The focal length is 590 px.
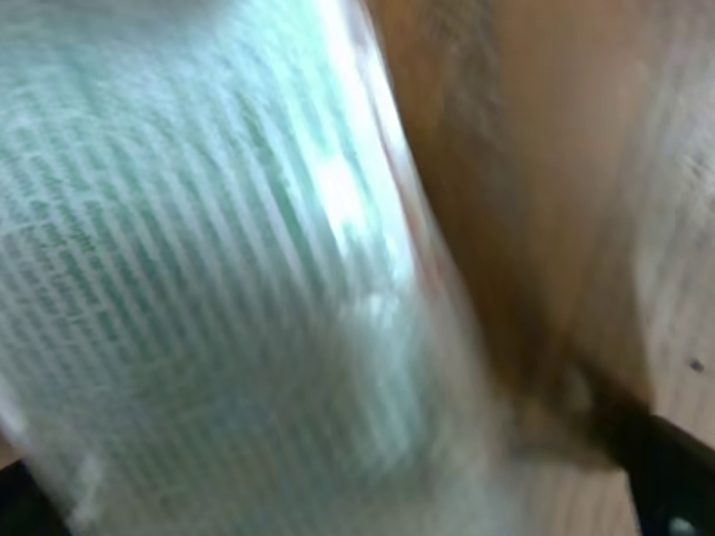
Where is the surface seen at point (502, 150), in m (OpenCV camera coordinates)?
(0.019, -0.015, 0.075)

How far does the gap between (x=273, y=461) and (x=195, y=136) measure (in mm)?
51

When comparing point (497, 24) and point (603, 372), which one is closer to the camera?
point (497, 24)

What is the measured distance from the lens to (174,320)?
0.083m

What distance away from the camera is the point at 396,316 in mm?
84

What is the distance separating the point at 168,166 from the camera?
0.244ft

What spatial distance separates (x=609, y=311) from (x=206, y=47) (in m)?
0.066

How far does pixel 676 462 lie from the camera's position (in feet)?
0.270

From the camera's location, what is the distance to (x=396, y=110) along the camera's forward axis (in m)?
0.073

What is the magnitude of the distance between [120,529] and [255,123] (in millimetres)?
67

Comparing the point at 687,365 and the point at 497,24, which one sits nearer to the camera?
the point at 497,24

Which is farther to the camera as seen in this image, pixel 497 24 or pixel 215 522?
pixel 215 522

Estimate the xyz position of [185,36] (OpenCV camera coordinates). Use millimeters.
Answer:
(-20, -27, 68)

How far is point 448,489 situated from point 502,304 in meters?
0.035

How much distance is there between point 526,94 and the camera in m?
0.072

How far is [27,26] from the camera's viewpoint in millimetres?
68

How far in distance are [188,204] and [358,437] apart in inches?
1.71

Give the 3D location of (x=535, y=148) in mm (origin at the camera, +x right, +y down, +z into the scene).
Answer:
(23, -16, 75)

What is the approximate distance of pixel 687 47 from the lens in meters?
0.068

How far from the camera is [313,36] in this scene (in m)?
0.068

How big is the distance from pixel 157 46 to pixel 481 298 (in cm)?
5.4
